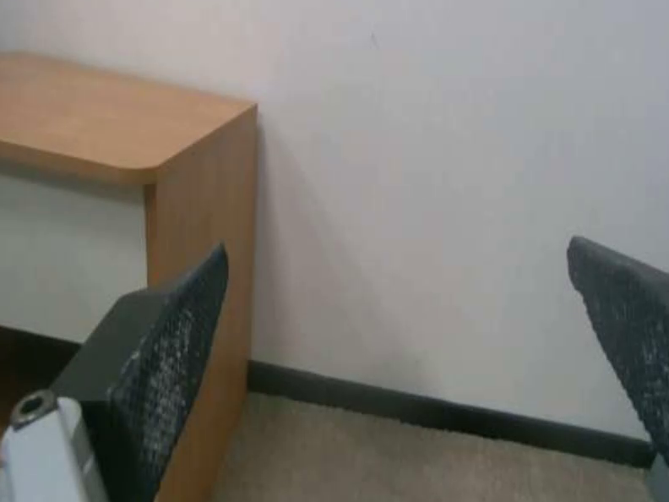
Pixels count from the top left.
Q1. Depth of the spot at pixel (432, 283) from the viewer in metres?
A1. 0.757 m

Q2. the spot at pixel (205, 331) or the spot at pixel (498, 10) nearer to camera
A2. The spot at pixel (205, 331)

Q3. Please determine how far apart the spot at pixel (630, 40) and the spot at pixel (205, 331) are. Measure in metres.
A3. 0.721 m

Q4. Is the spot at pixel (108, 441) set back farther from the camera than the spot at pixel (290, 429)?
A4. No

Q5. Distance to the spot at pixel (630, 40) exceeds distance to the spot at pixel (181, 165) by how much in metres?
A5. 0.135 m

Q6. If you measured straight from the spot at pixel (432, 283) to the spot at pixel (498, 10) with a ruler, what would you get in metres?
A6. 0.362 m

